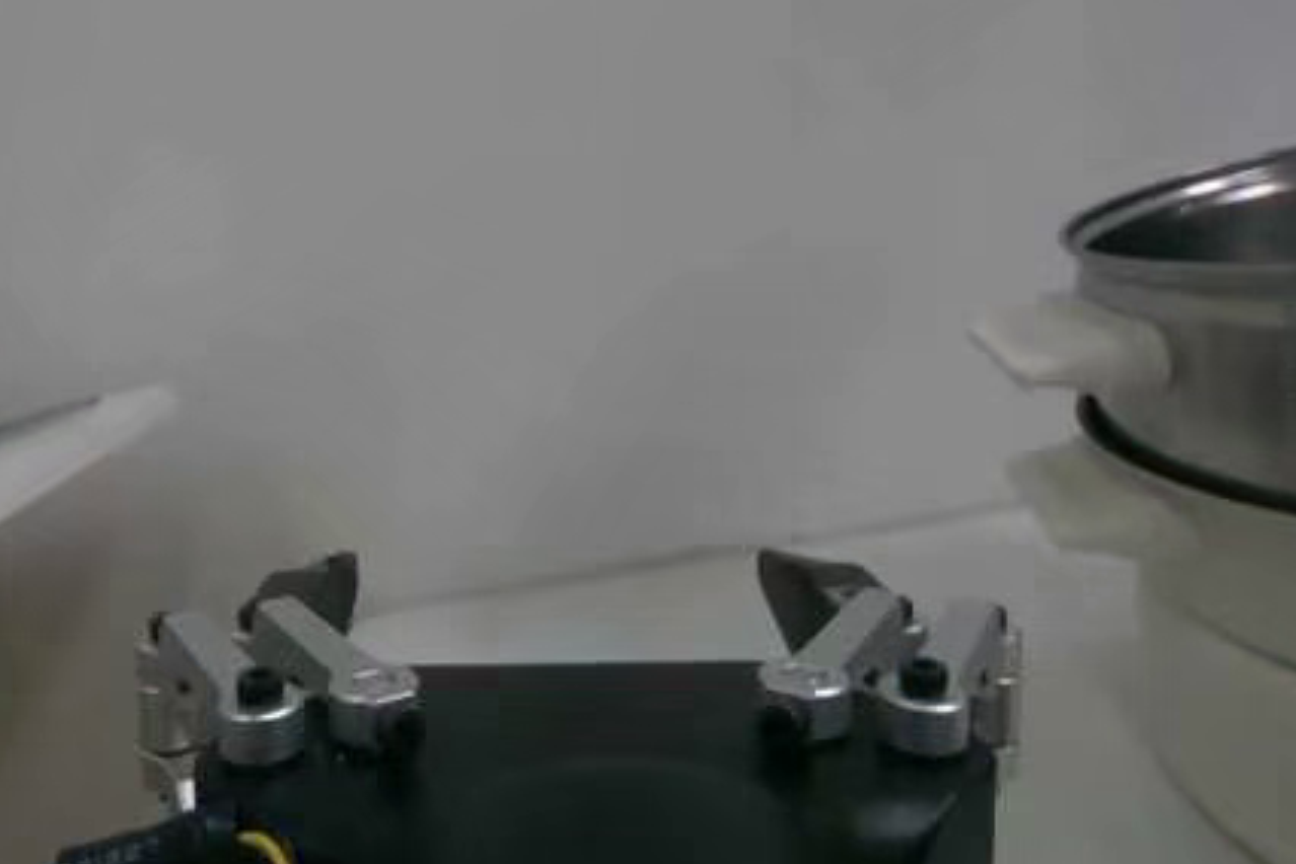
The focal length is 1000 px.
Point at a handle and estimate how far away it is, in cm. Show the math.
Location: (1063, 342)
Edge pixels: (968, 333), (1165, 351)
Size in the image = √((1165 - 968)² + (351 - 333)²) = 198 px
Real size ≈ 7.3 cm
Depth = focal length × real size / size in the image = 1000 × 7.3 / 198 = 36.9 cm
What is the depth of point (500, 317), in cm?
68.7
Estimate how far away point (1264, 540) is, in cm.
29.2
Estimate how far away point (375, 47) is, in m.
0.663
